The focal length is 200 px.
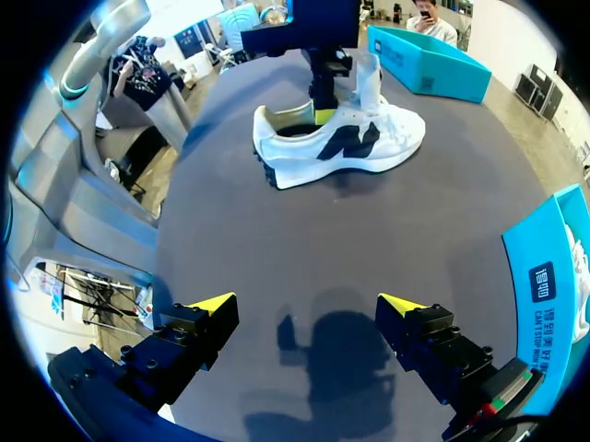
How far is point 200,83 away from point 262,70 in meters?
3.850

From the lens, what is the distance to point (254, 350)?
21.3cm

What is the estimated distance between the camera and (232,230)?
0.288 m

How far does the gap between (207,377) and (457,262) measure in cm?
40.8

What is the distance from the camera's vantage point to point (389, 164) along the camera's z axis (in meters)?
0.275

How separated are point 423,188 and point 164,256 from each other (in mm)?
473

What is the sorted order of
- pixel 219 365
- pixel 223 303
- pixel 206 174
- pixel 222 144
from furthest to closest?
pixel 222 144
pixel 206 174
pixel 219 365
pixel 223 303

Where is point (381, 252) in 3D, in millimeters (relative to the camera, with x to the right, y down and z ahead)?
(96, 35, 240)

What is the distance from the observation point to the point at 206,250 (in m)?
0.282

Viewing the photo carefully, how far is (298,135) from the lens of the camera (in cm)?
27.7

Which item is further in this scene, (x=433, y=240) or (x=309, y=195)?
(x=309, y=195)

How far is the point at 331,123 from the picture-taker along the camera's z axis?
0.215 m

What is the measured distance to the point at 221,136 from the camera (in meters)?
0.396

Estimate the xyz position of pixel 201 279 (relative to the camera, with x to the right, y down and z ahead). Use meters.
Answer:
(-0.167, 0.083, 0.264)

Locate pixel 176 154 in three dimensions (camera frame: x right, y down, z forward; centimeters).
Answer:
(-146.0, -80.5, 168.9)

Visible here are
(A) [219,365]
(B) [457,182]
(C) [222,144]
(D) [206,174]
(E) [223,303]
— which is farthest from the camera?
(C) [222,144]

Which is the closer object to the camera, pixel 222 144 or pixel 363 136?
pixel 363 136

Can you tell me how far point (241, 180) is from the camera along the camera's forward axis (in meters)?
0.325

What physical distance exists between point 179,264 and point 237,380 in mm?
214

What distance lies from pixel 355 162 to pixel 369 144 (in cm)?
3.8

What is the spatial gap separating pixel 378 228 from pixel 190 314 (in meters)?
0.240

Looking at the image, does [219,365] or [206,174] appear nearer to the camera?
[219,365]

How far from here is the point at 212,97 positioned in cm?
52.8
